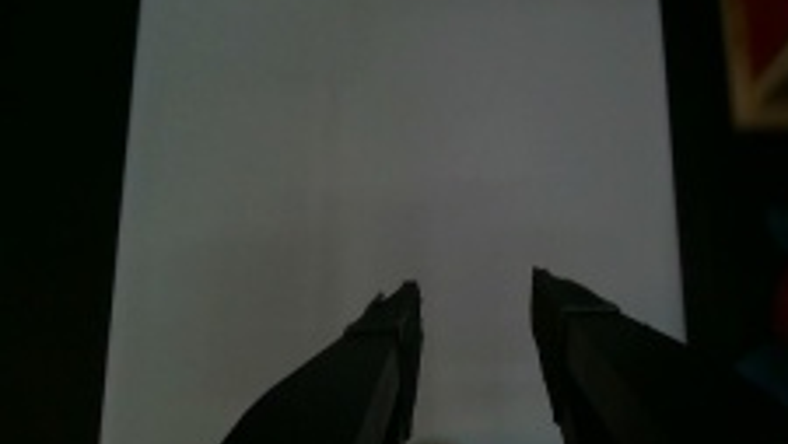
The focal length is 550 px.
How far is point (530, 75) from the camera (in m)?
0.277
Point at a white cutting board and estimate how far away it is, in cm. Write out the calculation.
Position in the image: (341, 99)
Edges: (125, 219), (676, 270)
Size in pixels = √((676 − 125)² + (270 − 219)²) = 553 px
Physical size ≈ 26.8 cm
Depth = focal length × physical size ÷ size in pixels = 550 × 26.8 ÷ 553 = 26.7 cm
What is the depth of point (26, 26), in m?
0.291
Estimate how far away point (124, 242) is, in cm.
26.6
